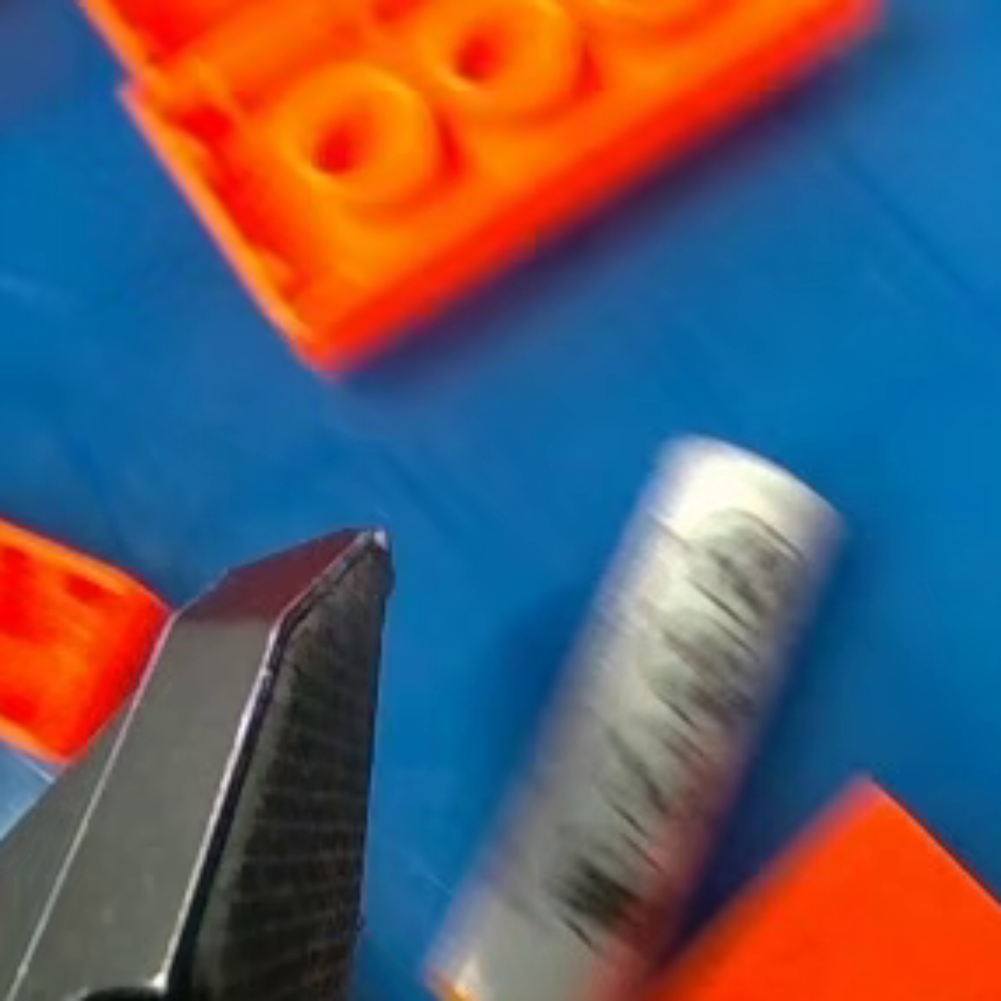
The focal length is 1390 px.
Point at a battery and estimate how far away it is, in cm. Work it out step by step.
Location: (586, 869)
Edges: (549, 715), (727, 797)
Apparent size = sqrt((727 - 549)^2 + (797 - 715)^2) = 196 px
Physical size: about 1.6 cm
Depth = focal length * physical size / apparent size = 1390 * 1.6 / 196 = 11.3 cm
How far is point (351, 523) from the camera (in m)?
0.133
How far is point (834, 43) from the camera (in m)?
0.142
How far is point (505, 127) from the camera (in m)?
0.129
